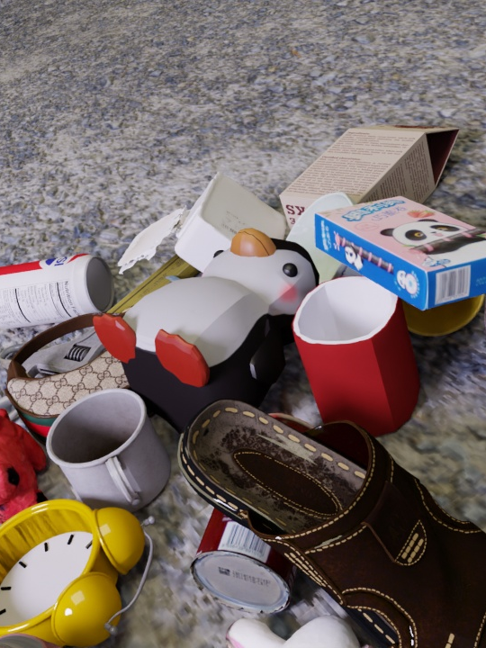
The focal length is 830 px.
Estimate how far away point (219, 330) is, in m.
0.622
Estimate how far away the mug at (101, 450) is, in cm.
65.8
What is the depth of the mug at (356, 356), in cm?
65.9
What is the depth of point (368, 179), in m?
0.853
